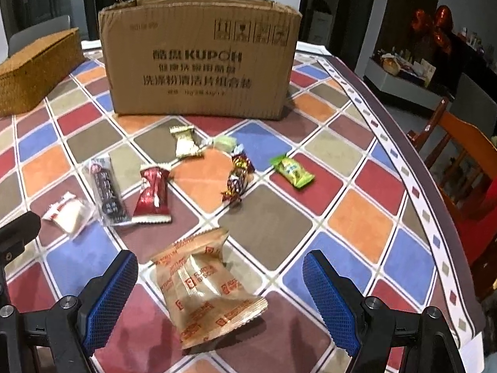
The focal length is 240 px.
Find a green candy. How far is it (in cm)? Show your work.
Pixel: (289, 168)
Opposite edges: (275, 157), (307, 184)
Apparent size = sqrt((307 - 275)^2 + (184 - 157)^2) = 42 px
Real size ≈ 4.5 cm
Depth = focal length * real size / apparent size = 240 * 4.5 / 42 = 25.7 cm
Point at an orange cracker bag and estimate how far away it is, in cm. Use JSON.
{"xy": [207, 301], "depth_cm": 13.5}
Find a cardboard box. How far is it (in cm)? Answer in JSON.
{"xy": [176, 54], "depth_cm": 24.5}
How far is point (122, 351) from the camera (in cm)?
13.4
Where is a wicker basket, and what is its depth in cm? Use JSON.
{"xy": [28, 76], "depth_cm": 30.4}
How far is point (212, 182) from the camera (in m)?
0.243
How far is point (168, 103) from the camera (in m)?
0.299
